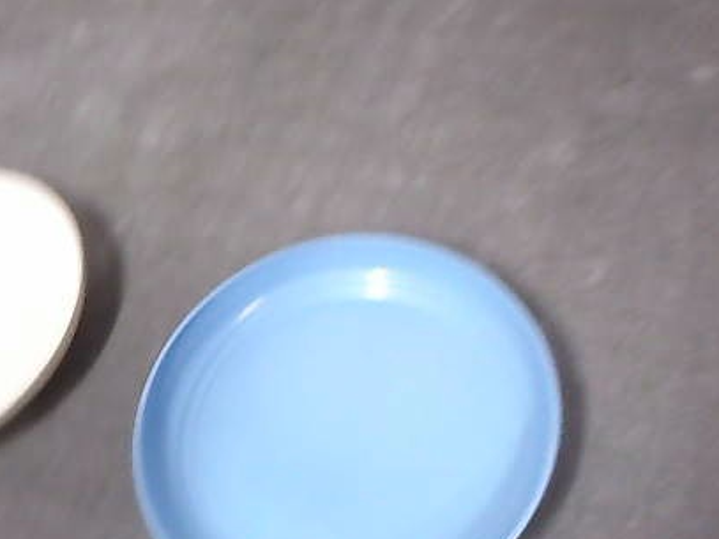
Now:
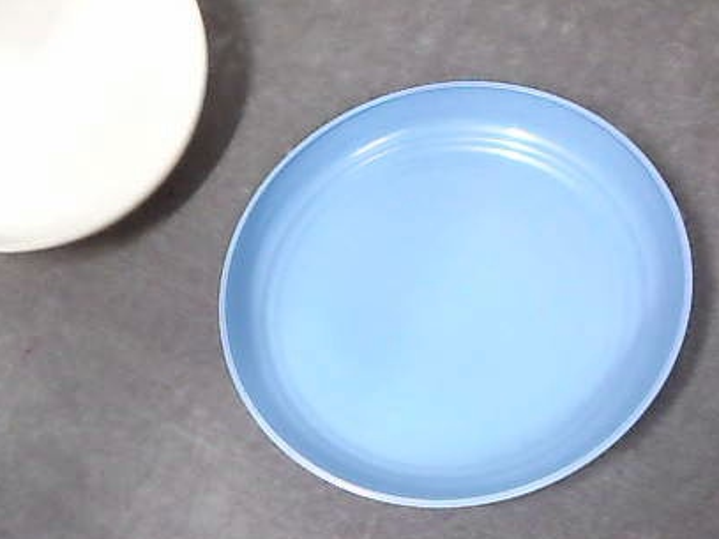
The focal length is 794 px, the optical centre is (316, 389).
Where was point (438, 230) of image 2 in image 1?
[334, 367]
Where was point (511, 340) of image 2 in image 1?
[411, 459]
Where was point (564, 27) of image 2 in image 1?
[418, 181]
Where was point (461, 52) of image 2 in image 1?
[336, 209]
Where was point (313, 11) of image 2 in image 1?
[202, 188]
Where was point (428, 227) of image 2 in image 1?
[324, 365]
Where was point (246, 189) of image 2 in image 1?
[155, 351]
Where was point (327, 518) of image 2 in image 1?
out of view
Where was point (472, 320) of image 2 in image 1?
[374, 446]
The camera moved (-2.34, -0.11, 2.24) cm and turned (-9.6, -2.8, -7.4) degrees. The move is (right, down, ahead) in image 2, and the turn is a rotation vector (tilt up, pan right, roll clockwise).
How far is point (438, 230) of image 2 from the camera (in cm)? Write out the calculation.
Same point in image 1: (334, 367)
Lens distortion: small
Without the rotation = (334, 367) rotated by (9.6, 2.8, 7.4) degrees = (385, 237)
Parallax in x = 385 - 438 = -53 px
Pixels from centre = 385 - 316 = 69 px
Depth = (focal length * move right - pixels from centre * move ahead) / parallax = (794 * (-2.34) - 69 * 2.24) / (-53) = (-1857.96 - 154.56) / (-53) = -2012.52 / (-53) = 38.0 cm
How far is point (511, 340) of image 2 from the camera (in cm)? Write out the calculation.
Same point in image 1: (411, 459)
Lens distortion: small
Without the rotation = (411, 459) rotated by (9.6, 2.8, 7.4) degrees = (449, 340)
Parallax in x = 449 - 511 = -62 px
Pixels from centre = 449 - 316 = 133 px
Depth = (focal length * move right - pixels from centre * move ahead) / parallax = (794 * (-2.34) - 133 * 2.24) / (-62) = (-1857.96 - 297.92) / (-62) = -2155.88 / (-62) = 34.8 cm
